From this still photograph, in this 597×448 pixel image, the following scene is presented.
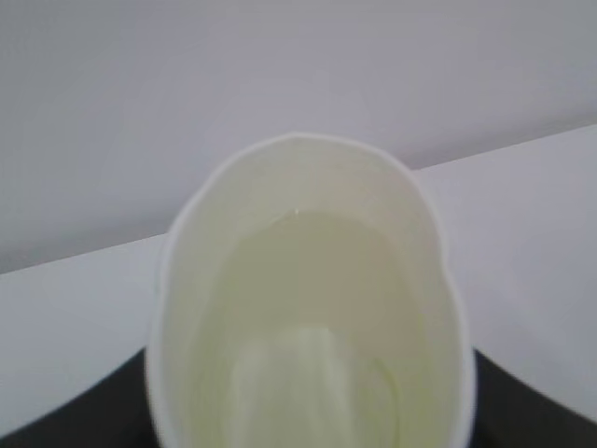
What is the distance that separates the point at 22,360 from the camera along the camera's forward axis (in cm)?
27.1

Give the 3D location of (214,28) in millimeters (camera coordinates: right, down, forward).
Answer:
(-55, -117, 299)

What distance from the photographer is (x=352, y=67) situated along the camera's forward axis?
1.120 feet

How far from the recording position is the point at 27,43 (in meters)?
0.279

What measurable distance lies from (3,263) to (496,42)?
1.412ft

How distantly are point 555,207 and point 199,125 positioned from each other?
263 mm

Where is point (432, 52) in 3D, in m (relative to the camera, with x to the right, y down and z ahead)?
(0.102, -0.119, 0.351)

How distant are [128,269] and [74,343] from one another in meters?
0.065

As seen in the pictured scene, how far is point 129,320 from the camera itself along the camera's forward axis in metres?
0.286

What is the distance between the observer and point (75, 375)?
257mm

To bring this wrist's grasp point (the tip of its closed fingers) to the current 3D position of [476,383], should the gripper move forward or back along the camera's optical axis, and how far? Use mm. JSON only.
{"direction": "back", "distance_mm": 43}

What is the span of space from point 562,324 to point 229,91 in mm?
253

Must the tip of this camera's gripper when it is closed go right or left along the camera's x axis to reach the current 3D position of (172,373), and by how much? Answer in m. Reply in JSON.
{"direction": "left", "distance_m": 0.025}

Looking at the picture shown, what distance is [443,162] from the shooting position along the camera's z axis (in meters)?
0.426

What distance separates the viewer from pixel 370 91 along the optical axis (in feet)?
1.178

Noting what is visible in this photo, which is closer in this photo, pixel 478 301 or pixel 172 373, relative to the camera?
pixel 172 373

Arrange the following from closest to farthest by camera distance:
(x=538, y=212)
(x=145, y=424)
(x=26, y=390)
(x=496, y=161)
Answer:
1. (x=145, y=424)
2. (x=26, y=390)
3. (x=538, y=212)
4. (x=496, y=161)

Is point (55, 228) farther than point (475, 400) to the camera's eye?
Yes

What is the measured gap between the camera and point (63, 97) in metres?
0.305

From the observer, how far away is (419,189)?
346 mm

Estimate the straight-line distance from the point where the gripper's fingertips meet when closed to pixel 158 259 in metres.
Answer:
0.239

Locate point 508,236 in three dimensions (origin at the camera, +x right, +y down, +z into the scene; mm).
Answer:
(140, 19, 307)

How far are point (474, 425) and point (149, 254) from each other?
306 millimetres

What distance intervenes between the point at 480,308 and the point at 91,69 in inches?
11.00

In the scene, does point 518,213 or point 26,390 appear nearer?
point 26,390

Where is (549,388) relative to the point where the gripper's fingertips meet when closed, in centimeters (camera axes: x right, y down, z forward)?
(11.4, 5.2, 9.4)

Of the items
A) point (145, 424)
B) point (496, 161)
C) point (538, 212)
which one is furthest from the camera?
point (496, 161)
